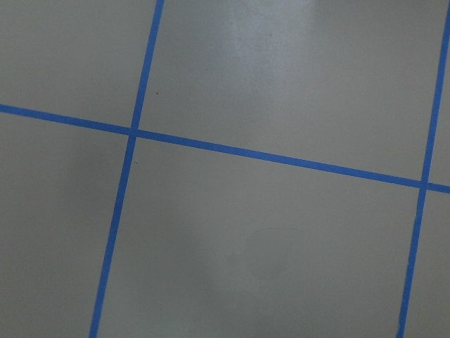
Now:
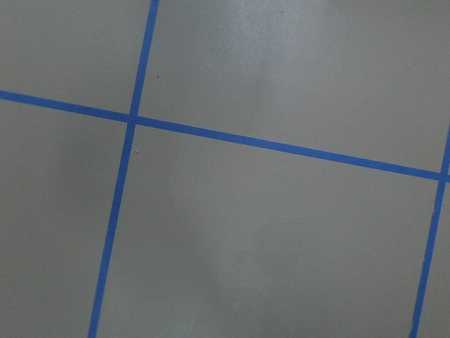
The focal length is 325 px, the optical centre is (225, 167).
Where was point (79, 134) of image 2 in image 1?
[84, 146]
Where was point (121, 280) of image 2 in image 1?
[122, 284]
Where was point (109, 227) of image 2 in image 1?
[110, 233]
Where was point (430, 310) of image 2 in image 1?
[416, 311]
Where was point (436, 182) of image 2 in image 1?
[418, 189]
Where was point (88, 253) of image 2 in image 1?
[91, 257]
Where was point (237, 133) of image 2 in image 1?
[230, 145]
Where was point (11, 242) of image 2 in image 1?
[18, 248]
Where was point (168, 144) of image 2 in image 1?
[166, 155]
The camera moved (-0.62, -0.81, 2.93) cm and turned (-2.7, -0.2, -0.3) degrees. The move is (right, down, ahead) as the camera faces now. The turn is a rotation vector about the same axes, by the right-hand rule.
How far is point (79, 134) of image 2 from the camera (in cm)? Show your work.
In image 1: (84, 146)
Lens distortion: small
Corrected for the turn = (84, 146) rotated by (2.7, 0.2, 0.3) degrees = (85, 130)
Shift in x = 85 - 79 = 6 px, too small to triangulate
Depth by eye ≈ 39.2 cm
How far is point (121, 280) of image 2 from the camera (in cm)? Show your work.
In image 1: (122, 284)
Lens distortion: small
Corrected for the turn = (122, 284) rotated by (2.7, 0.2, 0.3) degrees = (124, 266)
Shift in y = 266 - 280 = -14 px
Pixels from centre = 266 - 167 = 99 px
Depth = (focal length × move down - pixels from centre × move ahead) / shift = (325 × (-0.81) - 99 × 2.93) / (-14) = (-263.25 - 290.07) / (-14) = -553.32 / (-14) = 39.5 cm
